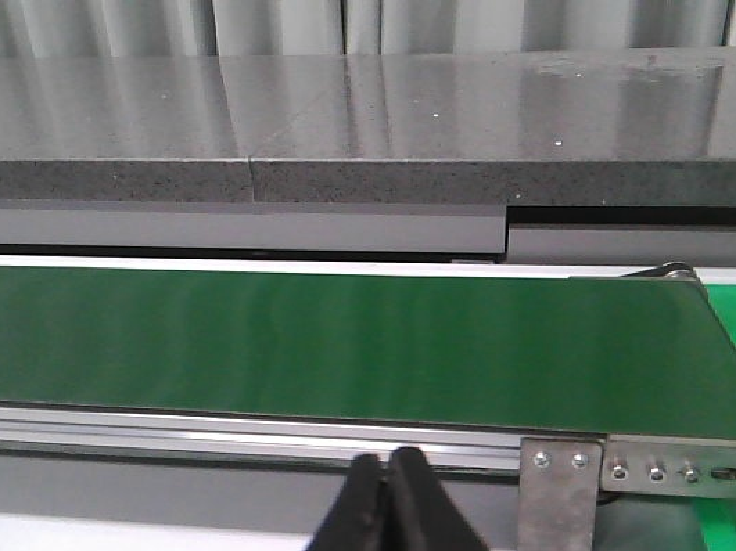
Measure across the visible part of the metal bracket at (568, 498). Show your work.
Real span ≈ 3.2 cm
Edges: (520, 496), (596, 500)
Span in pixels = √((596 − 520)² + (500 − 496)²) = 76 px
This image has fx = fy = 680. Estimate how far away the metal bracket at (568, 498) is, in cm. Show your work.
Distance = focal length × real span / span in pixels = 680 × 3.2 / 76 = 28.6 cm
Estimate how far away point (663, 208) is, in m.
0.574
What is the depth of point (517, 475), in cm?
30.5
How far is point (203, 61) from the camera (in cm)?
109.9
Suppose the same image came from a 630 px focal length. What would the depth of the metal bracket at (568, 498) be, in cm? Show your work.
Distance = focal length × real span / span in pixels = 630 × 3.2 / 76 = 26.5 cm
